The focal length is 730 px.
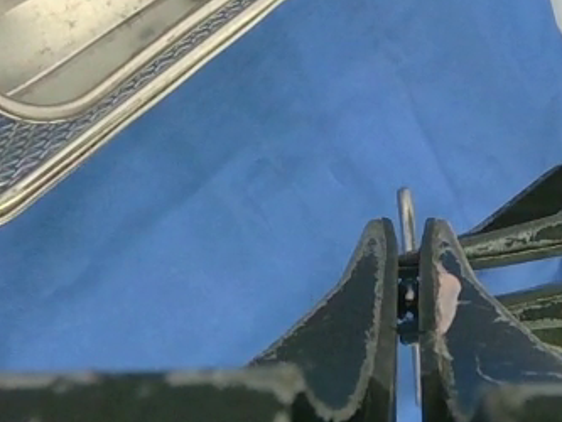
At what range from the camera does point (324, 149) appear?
0.39 m

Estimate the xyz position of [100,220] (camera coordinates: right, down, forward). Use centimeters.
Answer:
(-6.7, 0.3, 29.7)

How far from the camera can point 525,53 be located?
0.57 m

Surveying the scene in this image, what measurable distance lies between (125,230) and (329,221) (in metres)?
0.12

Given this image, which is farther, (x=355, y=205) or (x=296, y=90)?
(x=355, y=205)

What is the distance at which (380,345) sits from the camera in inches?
3.37

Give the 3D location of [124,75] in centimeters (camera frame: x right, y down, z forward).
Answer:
(-4.9, -4.4, 24.4)

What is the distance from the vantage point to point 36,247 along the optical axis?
0.28 metres

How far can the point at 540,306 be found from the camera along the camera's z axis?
0.15m

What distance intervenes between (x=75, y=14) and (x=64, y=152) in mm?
91

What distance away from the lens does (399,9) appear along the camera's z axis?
43.5cm

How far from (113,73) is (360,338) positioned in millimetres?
177

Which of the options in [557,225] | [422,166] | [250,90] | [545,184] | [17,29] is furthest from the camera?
[422,166]

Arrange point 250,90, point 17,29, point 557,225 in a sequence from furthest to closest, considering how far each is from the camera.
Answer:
point 250,90 → point 17,29 → point 557,225

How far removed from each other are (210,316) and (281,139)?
0.299 ft

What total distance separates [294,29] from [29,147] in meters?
0.19

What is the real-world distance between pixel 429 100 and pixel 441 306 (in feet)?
1.25

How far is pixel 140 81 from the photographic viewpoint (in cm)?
23.7

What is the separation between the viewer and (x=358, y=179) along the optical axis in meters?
0.41

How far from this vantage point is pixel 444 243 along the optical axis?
0.12m

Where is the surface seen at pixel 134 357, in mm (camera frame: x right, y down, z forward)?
(-56, 57, 309)

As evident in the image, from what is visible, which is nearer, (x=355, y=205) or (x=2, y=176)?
(x=2, y=176)

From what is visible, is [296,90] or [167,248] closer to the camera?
[167,248]
